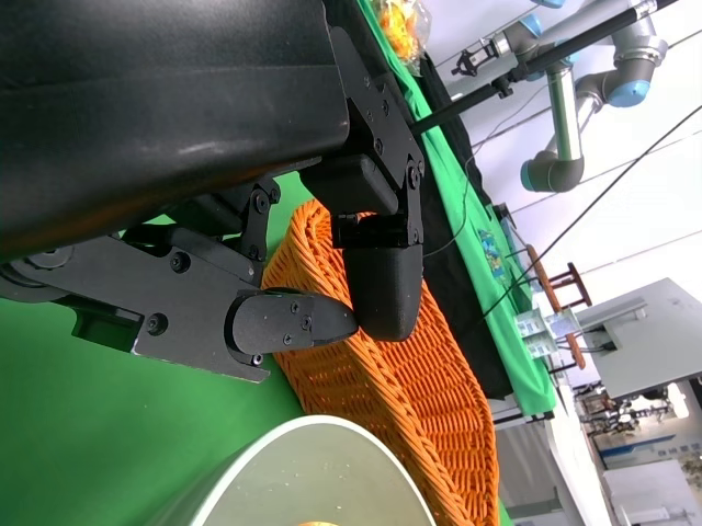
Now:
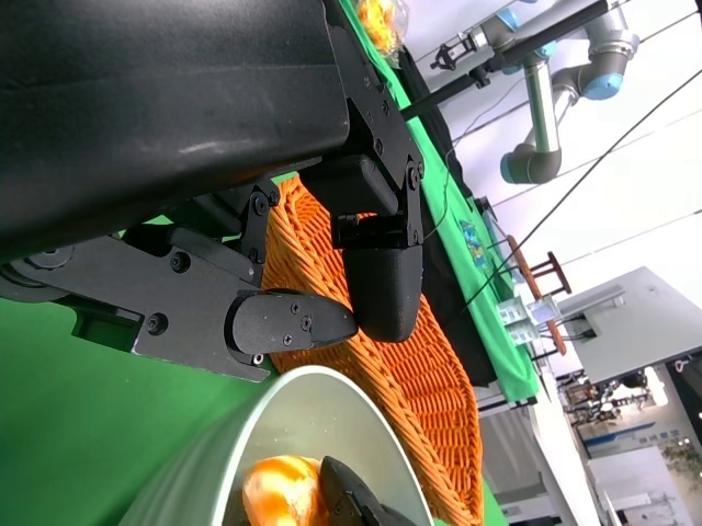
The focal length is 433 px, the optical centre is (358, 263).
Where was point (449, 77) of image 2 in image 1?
[470, 84]
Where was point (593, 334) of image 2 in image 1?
[614, 347]
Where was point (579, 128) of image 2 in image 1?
[603, 136]
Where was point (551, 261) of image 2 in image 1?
[571, 272]
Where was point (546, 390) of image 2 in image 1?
[563, 404]
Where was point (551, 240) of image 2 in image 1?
[574, 251]
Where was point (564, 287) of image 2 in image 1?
[584, 299]
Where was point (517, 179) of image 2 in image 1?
[537, 186]
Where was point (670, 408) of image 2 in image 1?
[691, 421]
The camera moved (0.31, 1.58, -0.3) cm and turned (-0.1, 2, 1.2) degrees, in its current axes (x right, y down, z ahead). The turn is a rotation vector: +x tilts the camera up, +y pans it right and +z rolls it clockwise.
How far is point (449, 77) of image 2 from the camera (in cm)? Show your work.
Match in image 1: (470, 84)
Lens distortion: small
With the camera's turn undone = (470, 84) rotated by (0.1, -2, -1.2) degrees = (450, 82)
Shift in y = 82 - 77 = 5 px, too small to triangulate
Depth by eye ≈ 135.3 cm
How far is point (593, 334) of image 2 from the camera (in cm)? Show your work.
Match in image 1: (614, 347)
Lens distortion: small
With the camera's turn undone = (614, 347) rotated by (0.1, -2, -1.2) degrees = (596, 339)
Shift in y = 339 - 334 = 5 px, too small to triangulate
Depth by eye ≈ 126.0 cm
